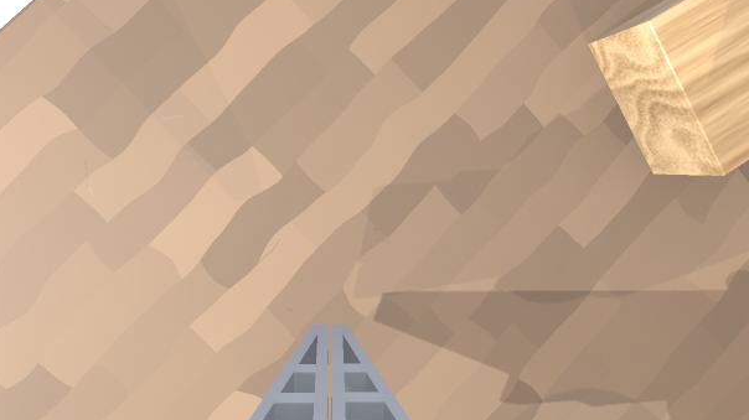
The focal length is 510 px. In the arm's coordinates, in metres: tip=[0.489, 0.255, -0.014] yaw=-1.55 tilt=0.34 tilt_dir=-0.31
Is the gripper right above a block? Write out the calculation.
Block: pixel (686, 74)
Where the gripper would land: (323, 317)
Offset right in the picture ≈ 0.115 m
Offset up in the picture ≈ 0.085 m
Picture right, in the arm's axes = (cos(yaw), sin(yaw)) = (cos(-1.55), sin(-1.55)) = (0.021, -1.000)
Picture up, in the arm's axes = (-sin(yaw), cos(yaw)) = (1.000, 0.021)
Move = offset right × picture right + offset up × picture up = 0.115 × (0.021, -1.000) + 0.085 × (1.000, 0.021) = (0.087, -0.113) m
Target = tip + move = (0.489, 0.255) + (0.087, -0.113) = (0.576, 0.142) m
Distance to move = √(0.087² + (-0.113)²) = 0.143 m
Lined up (within 0.02 m)? 0.143 ≥ 0.02, so no
